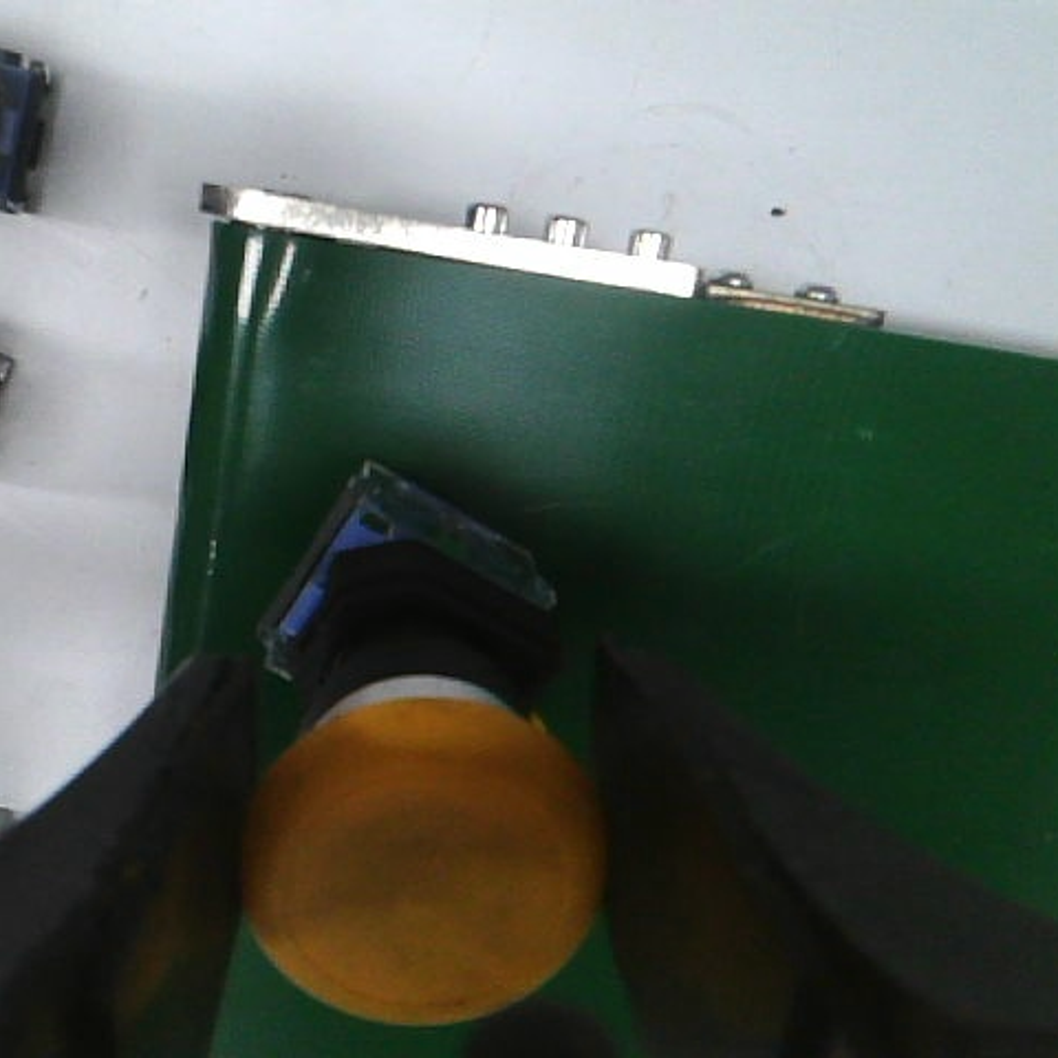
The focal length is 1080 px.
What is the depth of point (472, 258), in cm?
17.2
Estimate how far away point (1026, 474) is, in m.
0.188
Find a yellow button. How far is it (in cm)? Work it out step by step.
Position in the image: (426, 838)
Edges: (243, 861), (602, 861)
Apparent size = 602 - 243 = 359 px
Actual size ~ 3.7 cm
Distance = focal length * actual size / apparent size = 1080 * 3.7 / 359 = 11.1 cm
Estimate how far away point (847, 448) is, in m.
0.184
